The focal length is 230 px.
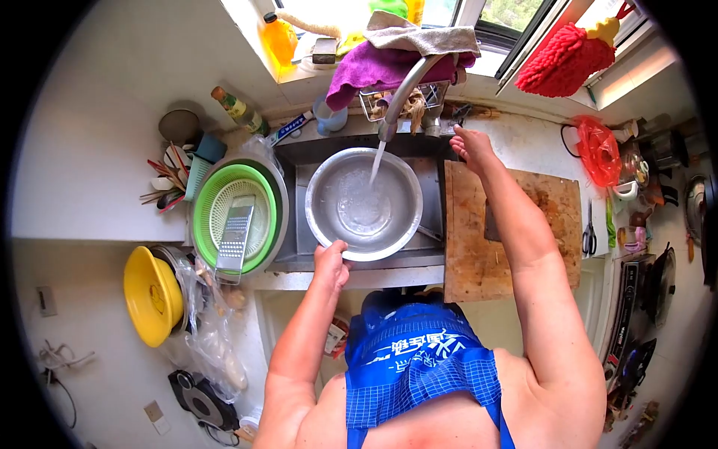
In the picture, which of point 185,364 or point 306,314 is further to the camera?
point 185,364

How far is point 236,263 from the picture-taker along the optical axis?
1.793ft

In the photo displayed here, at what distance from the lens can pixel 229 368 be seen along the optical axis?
0.571m

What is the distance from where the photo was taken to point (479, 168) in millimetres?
406

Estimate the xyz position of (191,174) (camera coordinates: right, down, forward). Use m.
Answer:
(-0.517, -0.179, 0.539)

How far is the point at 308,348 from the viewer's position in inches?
15.06

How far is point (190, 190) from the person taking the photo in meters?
0.547

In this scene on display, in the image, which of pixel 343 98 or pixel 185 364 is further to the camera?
pixel 185 364

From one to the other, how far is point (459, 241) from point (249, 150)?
632mm

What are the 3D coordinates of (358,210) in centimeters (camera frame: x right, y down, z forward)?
(-1.2, -5.8, 57.7)

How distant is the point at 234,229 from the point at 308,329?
375mm

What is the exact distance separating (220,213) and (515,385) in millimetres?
792

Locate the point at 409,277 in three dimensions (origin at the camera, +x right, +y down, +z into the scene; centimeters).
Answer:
(12.2, 11.6, 60.6)

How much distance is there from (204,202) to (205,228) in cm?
8.1

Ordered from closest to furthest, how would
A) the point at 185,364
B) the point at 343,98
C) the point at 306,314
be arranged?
the point at 343,98
the point at 306,314
the point at 185,364

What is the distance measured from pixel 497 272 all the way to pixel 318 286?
0.472 meters

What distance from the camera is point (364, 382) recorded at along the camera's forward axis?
263mm

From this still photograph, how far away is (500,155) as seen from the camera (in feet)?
1.939

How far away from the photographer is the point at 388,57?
34.4 cm

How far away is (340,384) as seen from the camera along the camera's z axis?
275 millimetres

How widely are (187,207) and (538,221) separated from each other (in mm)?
909

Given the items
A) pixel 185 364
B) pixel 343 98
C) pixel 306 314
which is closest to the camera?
pixel 343 98
